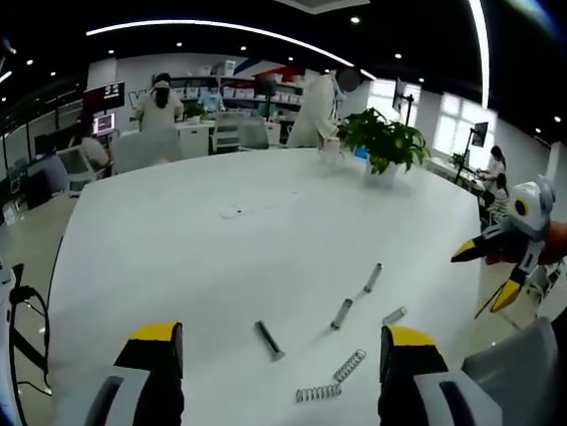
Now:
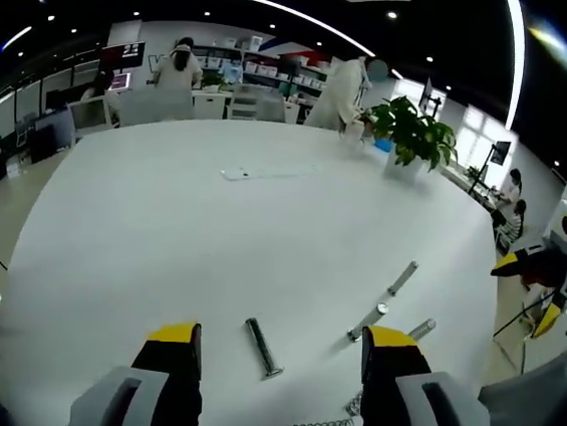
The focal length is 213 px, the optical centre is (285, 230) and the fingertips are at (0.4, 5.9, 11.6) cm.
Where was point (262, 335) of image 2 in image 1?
[268, 331]
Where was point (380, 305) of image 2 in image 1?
[348, 299]
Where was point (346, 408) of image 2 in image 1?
[335, 376]
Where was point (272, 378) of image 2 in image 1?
[278, 360]
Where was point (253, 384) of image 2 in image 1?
[264, 365]
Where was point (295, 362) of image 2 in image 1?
[293, 347]
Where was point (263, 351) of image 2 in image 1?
[270, 341]
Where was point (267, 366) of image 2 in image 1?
[274, 351]
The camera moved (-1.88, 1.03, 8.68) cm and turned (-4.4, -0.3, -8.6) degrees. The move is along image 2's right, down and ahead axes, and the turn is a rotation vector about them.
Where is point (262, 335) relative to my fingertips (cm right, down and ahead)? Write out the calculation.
Match in image 1: (268, 331)
Lens distortion: too large to triangulate
Depth ≈ 17.6 cm
Right of the camera ≈ -2.1 cm
Down from the camera ≈ 9.5 cm
Offset = (right, down, depth) − fingertips = (-2.1, 9.5, 17.6) − (0.4, 5.9, 11.6) = (-2.5, 3.6, 6.0) cm
Would closing now pinch that exact spot? no
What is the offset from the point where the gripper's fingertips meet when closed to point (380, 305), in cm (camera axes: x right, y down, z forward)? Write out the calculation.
Match in image 1: (348, 299)
Lens distortion: too large to triangulate
Depth ≈ 16.8 cm
Right of the camera ≈ 8.5 cm
Down from the camera ≈ 6.7 cm
Offset = (right, down, depth) − fingertips = (8.5, 6.7, 16.8) − (0.4, 5.9, 11.6) = (8.1, 0.8, 5.2) cm
Would closing now pinch that exact spot? no
